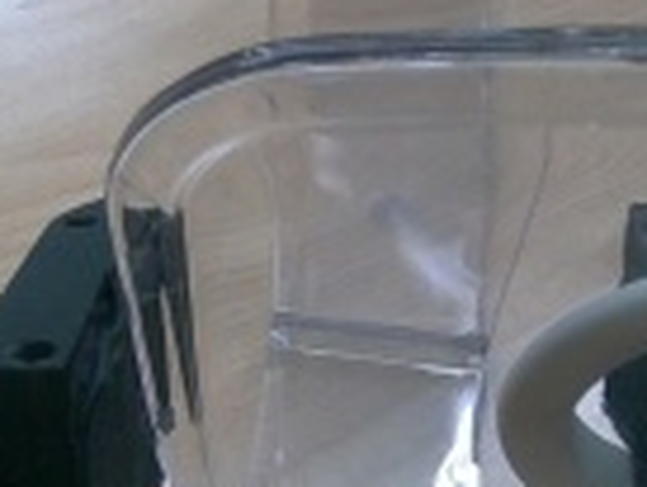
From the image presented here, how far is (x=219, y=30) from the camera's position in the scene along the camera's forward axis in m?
0.28

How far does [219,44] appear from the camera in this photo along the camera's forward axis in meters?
0.28

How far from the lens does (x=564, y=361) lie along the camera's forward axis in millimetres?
90

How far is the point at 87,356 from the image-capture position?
0.273ft

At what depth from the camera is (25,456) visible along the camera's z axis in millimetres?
80

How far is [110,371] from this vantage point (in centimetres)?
8.9
